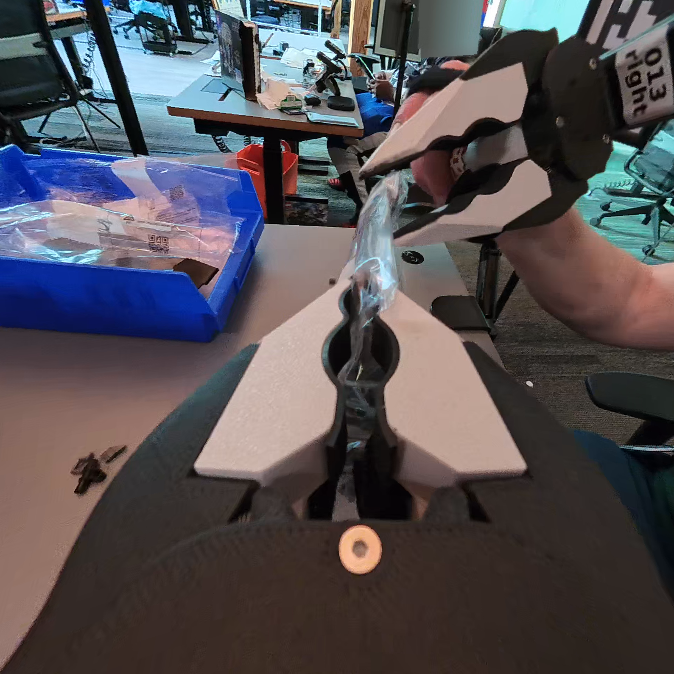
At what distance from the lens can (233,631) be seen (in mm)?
46

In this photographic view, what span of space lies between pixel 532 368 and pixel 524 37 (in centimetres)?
148.8

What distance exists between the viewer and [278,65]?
1.965 meters

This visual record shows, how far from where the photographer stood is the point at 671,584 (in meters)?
0.387

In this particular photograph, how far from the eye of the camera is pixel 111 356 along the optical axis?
0.356 meters

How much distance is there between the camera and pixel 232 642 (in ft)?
0.148

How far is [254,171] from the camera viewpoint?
72.17 inches

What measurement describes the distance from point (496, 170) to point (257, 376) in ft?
0.607

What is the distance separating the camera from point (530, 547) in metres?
0.050

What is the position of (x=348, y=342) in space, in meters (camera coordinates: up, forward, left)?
(-0.001, 0.108, -0.004)

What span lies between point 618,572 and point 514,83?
0.199 m

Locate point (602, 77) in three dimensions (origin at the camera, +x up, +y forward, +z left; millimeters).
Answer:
(147, 171, -151)

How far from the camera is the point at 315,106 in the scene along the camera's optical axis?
146.4cm

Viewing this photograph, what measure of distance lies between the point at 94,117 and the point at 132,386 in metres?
3.649

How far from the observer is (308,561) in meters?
0.051

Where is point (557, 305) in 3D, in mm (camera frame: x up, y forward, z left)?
(36, 351, -241)

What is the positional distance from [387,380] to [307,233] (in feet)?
1.572

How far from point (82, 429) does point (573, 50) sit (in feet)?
1.404
